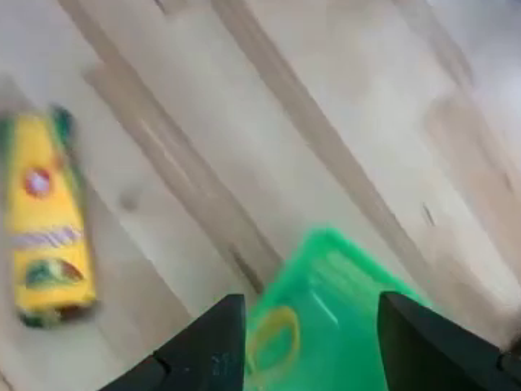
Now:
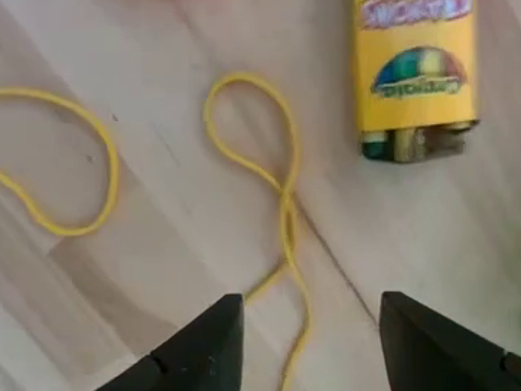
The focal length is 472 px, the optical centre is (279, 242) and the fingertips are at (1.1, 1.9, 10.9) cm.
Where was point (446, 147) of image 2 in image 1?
[77, 318]
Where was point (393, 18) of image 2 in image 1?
[30, 244]
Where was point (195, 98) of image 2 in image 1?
out of view
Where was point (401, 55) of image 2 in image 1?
[38, 265]
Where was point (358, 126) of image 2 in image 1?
[16, 307]
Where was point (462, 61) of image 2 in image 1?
[78, 268]
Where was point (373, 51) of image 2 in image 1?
[20, 263]
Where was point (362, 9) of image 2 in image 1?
[14, 240]
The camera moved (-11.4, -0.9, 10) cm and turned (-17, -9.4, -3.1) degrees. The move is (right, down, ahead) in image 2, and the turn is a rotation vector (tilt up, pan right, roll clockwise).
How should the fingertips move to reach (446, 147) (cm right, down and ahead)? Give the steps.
In image 1: (77, 318)
Lens distortion: small
Corrected for the turn = (77, 318) rotated by (17, 9.4, 3.1) degrees = (164, 168)
Disparity in x = 164 − 446 = -282 px
Pixels from centre = 164 − 279 = -115 px
Depth = (focal length × move right − pixels from centre × move ahead) ÷ disparity = (472 × (-11.4) − (-115) × 10) ÷ (-282) = (-5380.8 − (-1150)) ÷ (-282) = -4230.8 ÷ (-282) = 15.0 cm
Right of the camera = (x − centre x) × depth ÷ focal length = (446 − 279) × 15.0 ÷ 472 = 5.3 cm
Down from the camera = (y − centre y) × depth ÷ focal length = (147 − 242) × 15.0 ÷ 472 = -3.0 cm
Offset = (right, down, depth) − fingertips = (5.3, -3.0, 15.0) − (1.1, 1.9, 10.9) = (4.2, -4.9, 4.1) cm
Between the fingers? no
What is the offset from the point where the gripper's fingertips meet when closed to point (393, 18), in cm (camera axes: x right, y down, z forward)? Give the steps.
In image 1: (30, 244)
Lens distortion: small
Corrected for the turn = (30, 244) rotated by (17, 9.4, 3.1) degrees = (117, 93)
Disparity in x = 117 − 393 = -276 px
Pixels from centre = 117 − 279 = -162 px
Depth = (focal length × move right − pixels from centre × move ahead) ÷ disparity = (472 × (-11.4) − (-162) × 10) ÷ (-276) = (-5380.8 − (-1620)) ÷ (-276) = -3760.8 ÷ (-276) = 13.6 cm
Right of the camera = (x − centre x) × depth ÷ focal length = (393 − 279) × 13.6 ÷ 472 = 3.3 cm
Down from the camera = (y − centre y) × depth ÷ focal length = (18 − 242) × 13.6 ÷ 472 = -6.5 cm
Offset = (right, down, depth) − fingertips = (3.3, -6.5, 13.6) − (1.1, 1.9, 10.9) = (2.2, -8.4, 2.7) cm
Between the fingers? no
